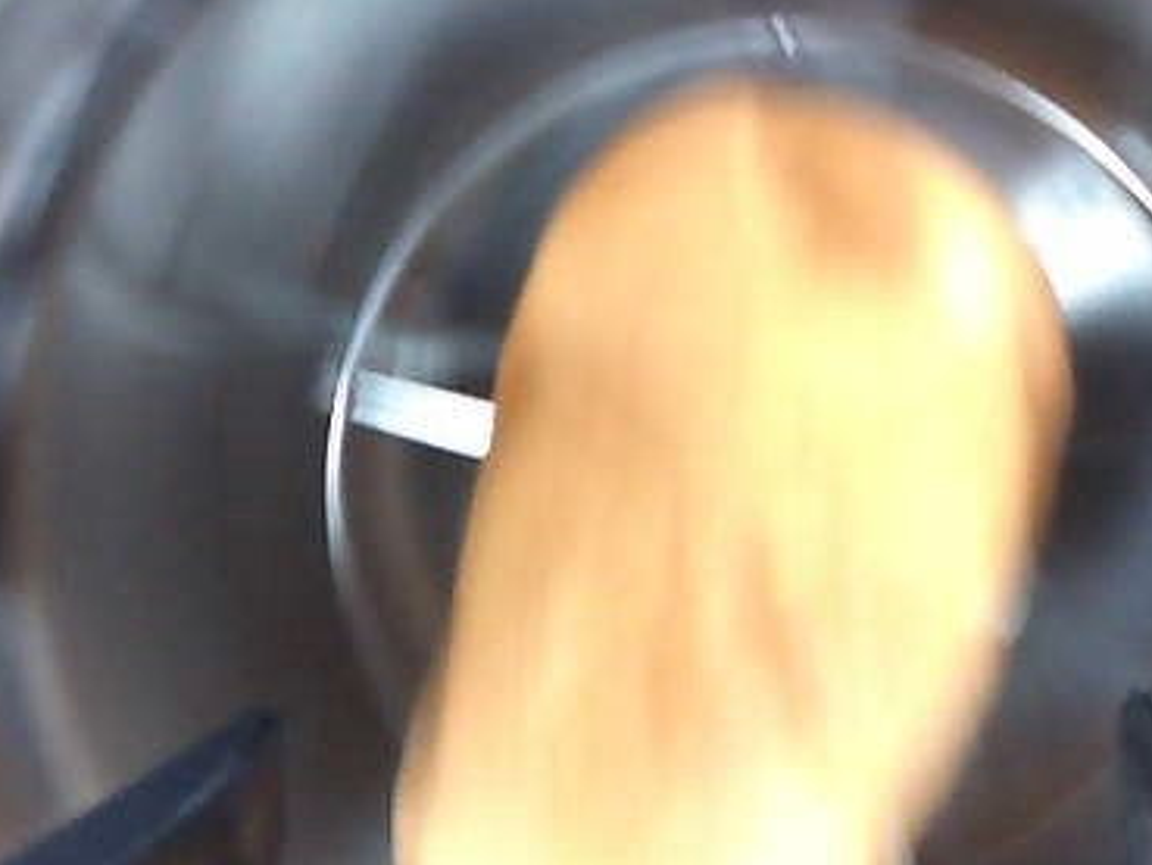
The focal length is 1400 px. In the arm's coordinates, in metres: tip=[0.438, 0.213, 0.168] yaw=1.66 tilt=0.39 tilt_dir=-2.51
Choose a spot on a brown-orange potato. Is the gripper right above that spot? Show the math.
Brown-orange potato: pixel (725, 576)
Going straight down, the gripper lands at: (722, 740)
Error right in the picture ~ 0.000 m
Error up in the picture ~ 0.015 m
Picture right, in the arm's axes = (cos(yaw), sin(yaw)) = (cos(1.66), sin(1.66)) = (-0.089, 0.996)
Picture up, in the arm's axes = (-sin(yaw), cos(yaw)) = (-0.996, -0.089)
Move = error right * picture right + error up * picture up = 0.000 * (-0.089, 0.996) + 0.015 * (-0.996, -0.089) = (-0.015, -0.001) m
Goal = tip + move = (0.438, 0.213) + (-0.015, -0.001) = (0.423, 0.212) m
Distance to move = sqrt((-0.015)**2 + (-0.001)**2) = 0.015 m
Lined up (within 0.02 m)? 0.015 < 0.02, so yes
